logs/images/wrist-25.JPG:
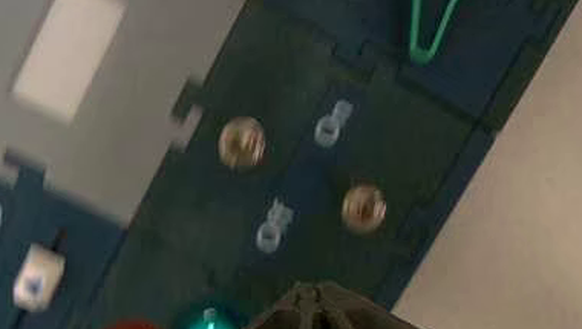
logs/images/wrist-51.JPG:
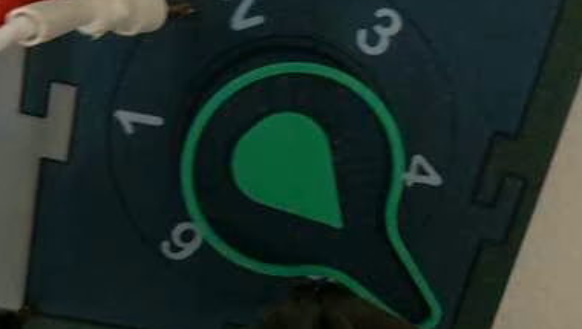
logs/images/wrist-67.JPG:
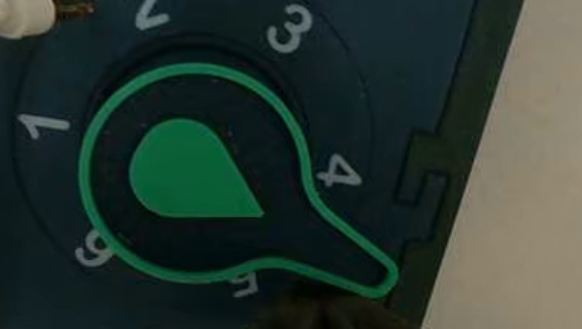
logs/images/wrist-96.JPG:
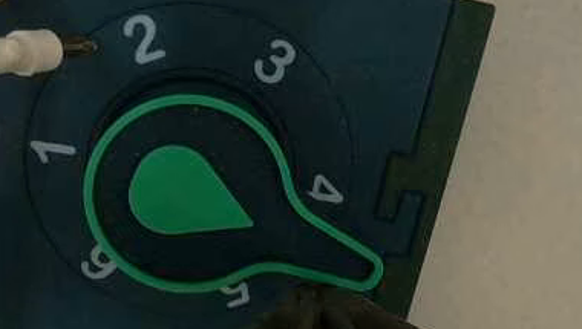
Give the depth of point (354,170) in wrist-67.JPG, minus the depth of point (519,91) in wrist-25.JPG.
-11.5 centimetres
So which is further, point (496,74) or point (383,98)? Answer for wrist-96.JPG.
point (496,74)
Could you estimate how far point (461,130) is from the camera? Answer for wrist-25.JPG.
25.9 centimetres
